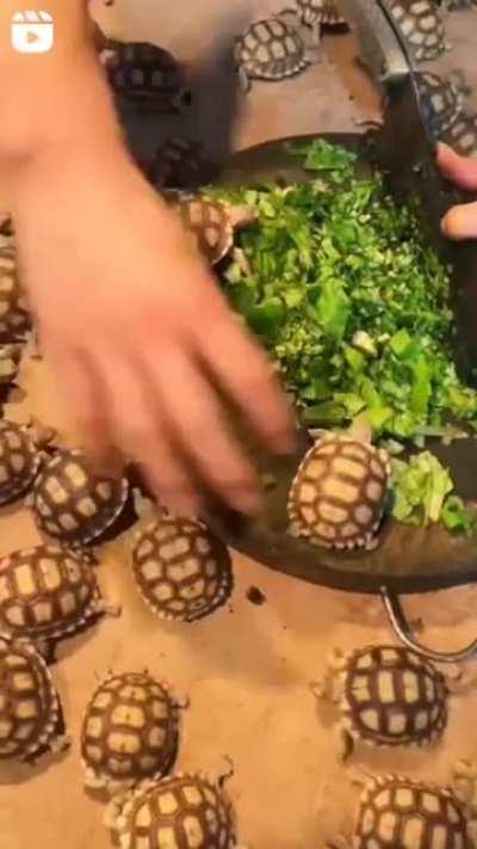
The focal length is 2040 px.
Input: how wide would u say the tortoise shell located at (x=339, y=493) is
Measure in cm. Digits only.
Output: 4.4
Input: the depth at the tortoise shell located at (x=339, y=493)? Measure in cm. Digits only.
Output: 96.4
